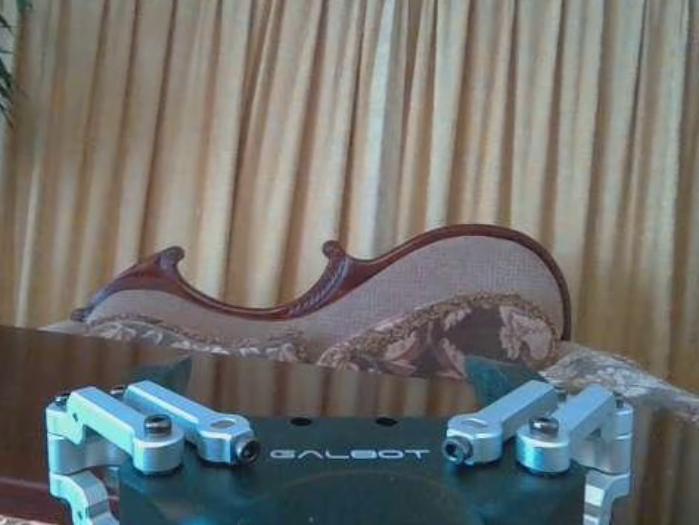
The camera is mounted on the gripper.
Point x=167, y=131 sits eight feet from the camera.
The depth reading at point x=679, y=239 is eight feet.
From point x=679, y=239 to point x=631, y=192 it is one foot.
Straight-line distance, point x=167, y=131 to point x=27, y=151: two feet.
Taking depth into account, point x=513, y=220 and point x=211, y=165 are four feet apart.
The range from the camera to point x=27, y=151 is eight feet.
